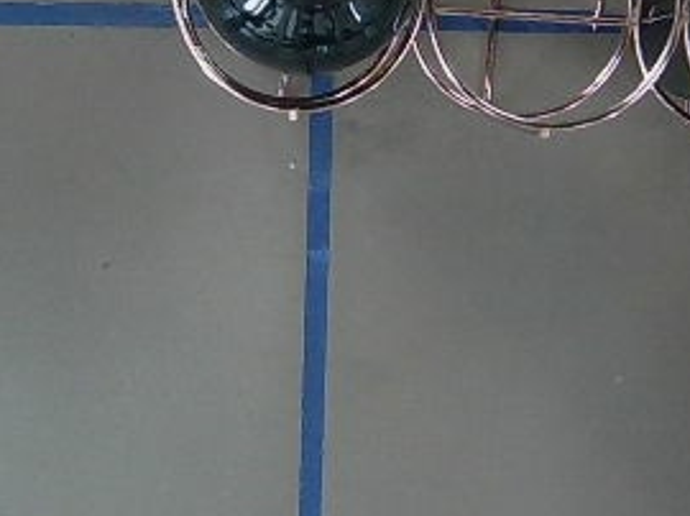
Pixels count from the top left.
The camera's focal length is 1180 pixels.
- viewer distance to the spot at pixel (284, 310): 524 mm
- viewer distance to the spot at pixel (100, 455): 531 mm
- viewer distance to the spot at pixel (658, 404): 541 mm
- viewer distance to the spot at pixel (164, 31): 499 mm
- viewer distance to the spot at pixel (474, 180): 518 mm
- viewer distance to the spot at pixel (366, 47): 347 mm
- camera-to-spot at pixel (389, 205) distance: 518 mm
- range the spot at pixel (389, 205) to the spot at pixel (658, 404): 150 mm
